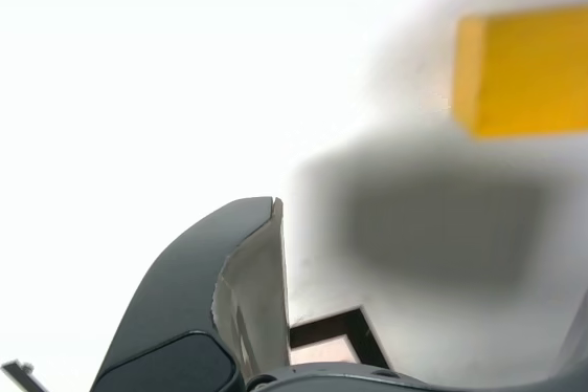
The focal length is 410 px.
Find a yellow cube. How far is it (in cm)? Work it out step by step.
Location: (533, 70)
Endpoints: (531, 12), (537, 133)
Size in pixels = √((537 − 531)² + (133 − 12)²) = 121 px
True size ≈ 4.0 cm
Distance = focal length × true size ÷ size in pixels = 410 × 4.0 ÷ 121 = 13.6 cm
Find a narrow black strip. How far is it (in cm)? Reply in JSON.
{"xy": [32, 388], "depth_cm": 33.2}
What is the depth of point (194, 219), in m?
0.231
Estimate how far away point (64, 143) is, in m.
0.220
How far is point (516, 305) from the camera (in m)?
0.225
